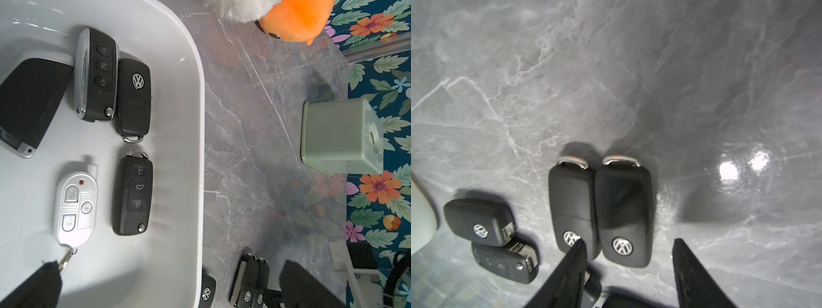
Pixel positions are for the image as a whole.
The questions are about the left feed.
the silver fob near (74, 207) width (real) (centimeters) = 2.9
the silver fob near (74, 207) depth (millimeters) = 174
